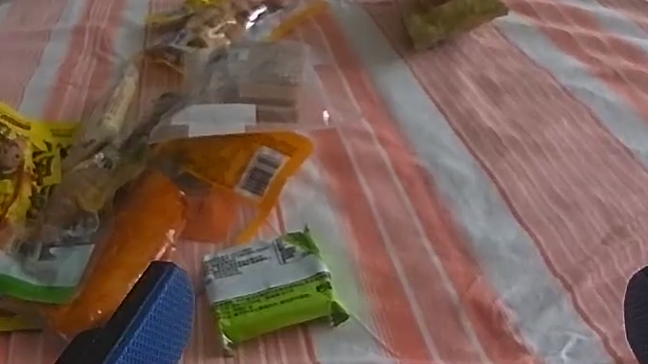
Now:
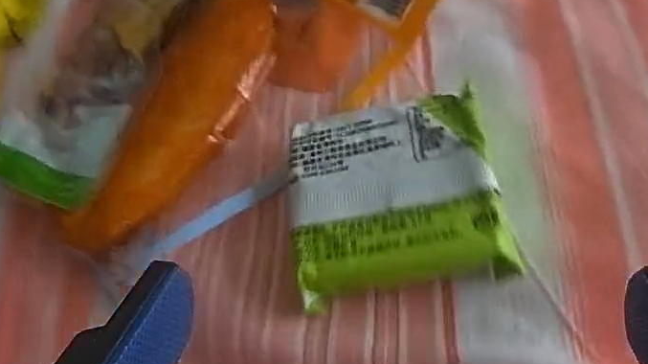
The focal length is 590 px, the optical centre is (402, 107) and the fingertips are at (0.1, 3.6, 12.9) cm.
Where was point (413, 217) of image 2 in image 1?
[283, 290]
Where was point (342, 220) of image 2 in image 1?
[241, 296]
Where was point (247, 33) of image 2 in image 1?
[167, 205]
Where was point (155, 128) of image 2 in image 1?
[114, 258]
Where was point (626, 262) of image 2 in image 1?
[411, 311]
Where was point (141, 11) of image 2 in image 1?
[91, 190]
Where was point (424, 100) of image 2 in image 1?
[281, 236]
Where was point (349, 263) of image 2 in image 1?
[249, 316]
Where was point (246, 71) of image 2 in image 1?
[170, 226]
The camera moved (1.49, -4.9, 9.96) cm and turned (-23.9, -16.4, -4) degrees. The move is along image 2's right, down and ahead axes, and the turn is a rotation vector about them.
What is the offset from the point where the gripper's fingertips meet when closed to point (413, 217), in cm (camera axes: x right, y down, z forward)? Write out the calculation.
Match in image 1: (283, 290)
Lens distortion: too large to triangulate
Estimated depth ≈ 13.8 cm
Right of the camera = (x − centre x) × depth / focal length = (413 − 402) × 13.8 / 590 = 0.3 cm
Down from the camera = (y − centre y) × depth / focal length = (217 − 107) × 13.8 / 590 = 2.6 cm
From the fingertips = (right, down, depth) − fingertips = (0.3, 2.6, 13.8) − (0.1, 3.6, 12.9) = (0.2, -1.0, 0.9) cm
Would the fingertips close on that exact spot? maybe
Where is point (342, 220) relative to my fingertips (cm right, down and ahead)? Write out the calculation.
Match in image 1: (241, 296)
Lens distortion: too large to triangulate
Estimated depth ≈ 14.1 cm
Right of the camera = (x − centre x) × depth / focal length = (342 − 402) × 14.1 / 590 = -1.4 cm
Down from the camera = (y − centre y) × depth / focal length = (220 − 107) × 14.1 / 590 = 2.7 cm
From the fingertips = (right, down, depth) − fingertips = (-1.4, 2.7, 14.1) − (0.1, 3.6, 12.9) = (-1.5, -0.9, 1.2) cm
Would the fingertips close on that exact spot? maybe
